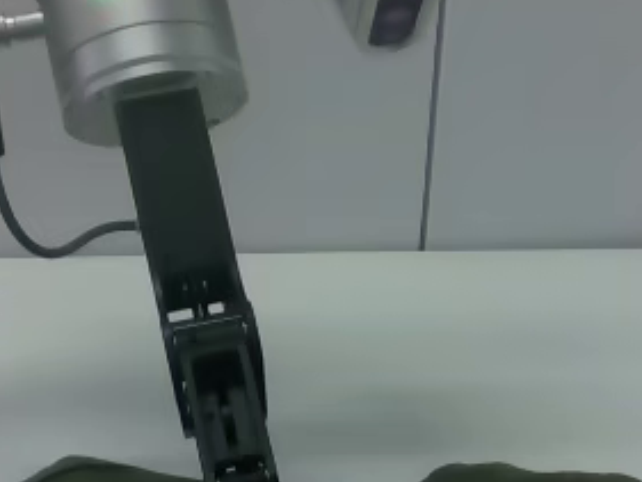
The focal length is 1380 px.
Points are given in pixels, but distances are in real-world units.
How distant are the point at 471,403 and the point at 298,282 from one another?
16.7cm

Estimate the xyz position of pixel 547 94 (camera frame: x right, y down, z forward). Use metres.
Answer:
(0.127, -0.081, 0.787)

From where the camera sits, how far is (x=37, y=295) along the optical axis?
0.688m

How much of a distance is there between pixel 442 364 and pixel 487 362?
2.2cm

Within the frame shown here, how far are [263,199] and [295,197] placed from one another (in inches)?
0.71

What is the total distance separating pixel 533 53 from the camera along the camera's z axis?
777 millimetres

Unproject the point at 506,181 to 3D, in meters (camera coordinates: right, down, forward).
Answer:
(0.106, -0.034, 0.798)

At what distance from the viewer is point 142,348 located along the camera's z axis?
63.0cm

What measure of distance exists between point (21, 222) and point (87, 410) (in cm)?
20.3

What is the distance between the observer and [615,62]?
78.9cm

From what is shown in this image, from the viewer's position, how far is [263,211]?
2.529 feet

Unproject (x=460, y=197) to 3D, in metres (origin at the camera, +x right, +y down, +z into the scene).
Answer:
(0.080, -0.025, 0.795)

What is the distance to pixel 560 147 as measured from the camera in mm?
799

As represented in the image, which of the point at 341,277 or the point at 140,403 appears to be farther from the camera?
the point at 341,277

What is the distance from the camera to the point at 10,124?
0.724 meters

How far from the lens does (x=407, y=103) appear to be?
77.1cm

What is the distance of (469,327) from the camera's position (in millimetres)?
678

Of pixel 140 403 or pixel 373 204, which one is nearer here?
pixel 140 403

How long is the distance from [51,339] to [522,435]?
22.3 cm

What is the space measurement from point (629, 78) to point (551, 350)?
21.0 centimetres
